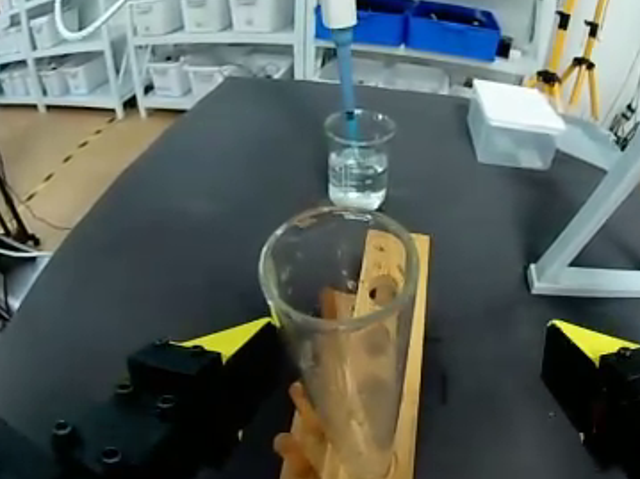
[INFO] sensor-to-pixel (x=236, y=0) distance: 157.7 cm
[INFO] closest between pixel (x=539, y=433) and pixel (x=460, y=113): Pixel (x=539, y=433)
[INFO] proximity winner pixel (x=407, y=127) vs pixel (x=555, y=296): Pixel (x=555, y=296)
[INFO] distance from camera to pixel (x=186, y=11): 168.7 cm
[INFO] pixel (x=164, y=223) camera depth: 36.9 cm
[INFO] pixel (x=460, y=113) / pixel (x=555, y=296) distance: 35.4 cm
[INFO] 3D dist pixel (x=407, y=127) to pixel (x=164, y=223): 34.0 cm
